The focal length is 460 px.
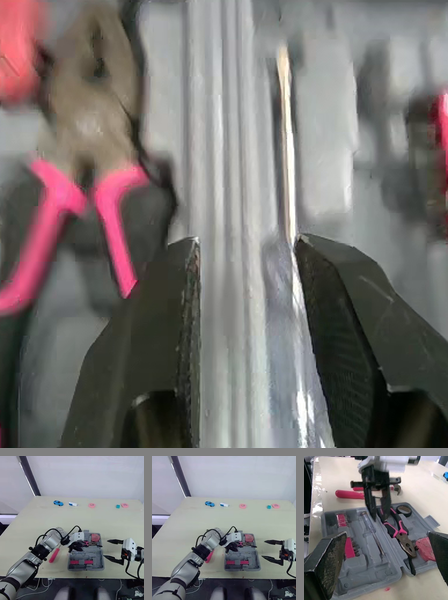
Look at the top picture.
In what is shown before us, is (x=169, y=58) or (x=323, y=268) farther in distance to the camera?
(x=169, y=58)

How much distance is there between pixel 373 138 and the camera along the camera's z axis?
0.482 feet

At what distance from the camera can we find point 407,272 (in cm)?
13.9

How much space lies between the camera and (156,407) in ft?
0.197

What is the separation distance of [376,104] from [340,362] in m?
0.099

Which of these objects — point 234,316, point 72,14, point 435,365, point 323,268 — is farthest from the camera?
point 72,14

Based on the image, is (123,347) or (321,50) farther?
(321,50)

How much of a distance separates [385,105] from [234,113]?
0.160 ft

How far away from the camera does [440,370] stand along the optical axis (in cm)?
6.1

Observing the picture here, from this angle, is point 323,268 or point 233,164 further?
point 233,164

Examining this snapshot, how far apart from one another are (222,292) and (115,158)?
5.0cm

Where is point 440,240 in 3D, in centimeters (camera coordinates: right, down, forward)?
(6.4, 0.5, 13.7)

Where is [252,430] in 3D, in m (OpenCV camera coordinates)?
(0.008, 0.054, 0.122)

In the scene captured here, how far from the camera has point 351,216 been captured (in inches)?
5.62

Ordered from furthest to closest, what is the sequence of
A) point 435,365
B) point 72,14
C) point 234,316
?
point 72,14
point 234,316
point 435,365

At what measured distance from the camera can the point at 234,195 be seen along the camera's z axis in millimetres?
133

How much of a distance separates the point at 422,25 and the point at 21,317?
168 millimetres

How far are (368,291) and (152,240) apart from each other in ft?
0.222

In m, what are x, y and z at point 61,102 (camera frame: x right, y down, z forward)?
(-0.049, -0.037, 0.134)

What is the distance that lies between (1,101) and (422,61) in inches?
5.23

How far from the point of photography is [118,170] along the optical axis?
131 millimetres

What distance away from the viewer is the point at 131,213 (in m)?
0.126

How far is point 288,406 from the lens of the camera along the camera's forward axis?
0.125m
